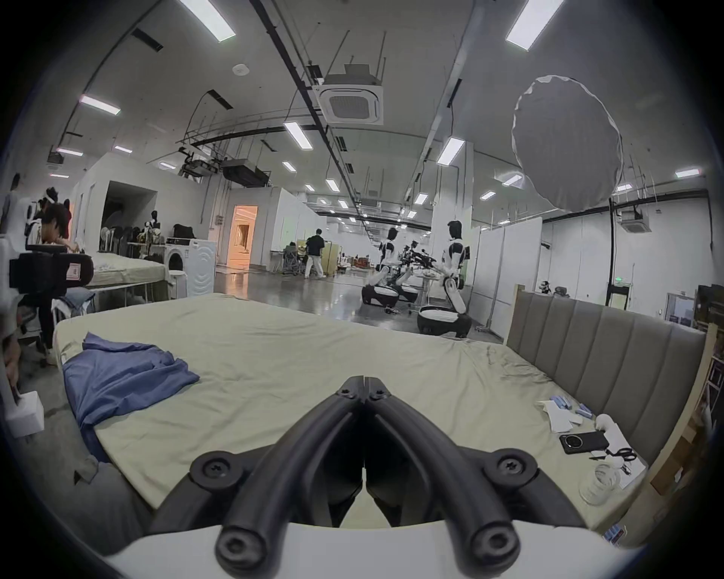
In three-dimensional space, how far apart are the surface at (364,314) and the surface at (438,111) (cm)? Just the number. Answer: 441.1
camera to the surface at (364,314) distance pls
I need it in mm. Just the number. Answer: 3558
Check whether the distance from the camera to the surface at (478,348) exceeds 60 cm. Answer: yes
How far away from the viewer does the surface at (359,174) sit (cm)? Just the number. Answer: 880.1
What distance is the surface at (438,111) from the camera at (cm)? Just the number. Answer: 326.4
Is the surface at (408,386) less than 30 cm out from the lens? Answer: no
